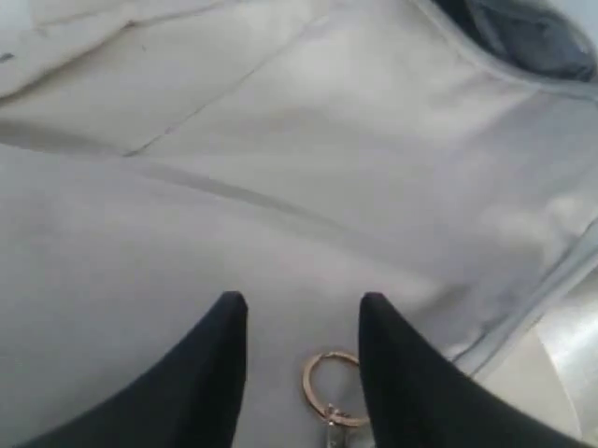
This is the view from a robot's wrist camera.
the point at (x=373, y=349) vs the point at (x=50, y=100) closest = The point at (x=373, y=349)
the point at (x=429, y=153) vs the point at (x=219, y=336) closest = The point at (x=219, y=336)
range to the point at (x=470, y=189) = 273 millimeters
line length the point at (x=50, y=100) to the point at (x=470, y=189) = 269 millimeters
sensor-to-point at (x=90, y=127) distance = 292 millimeters
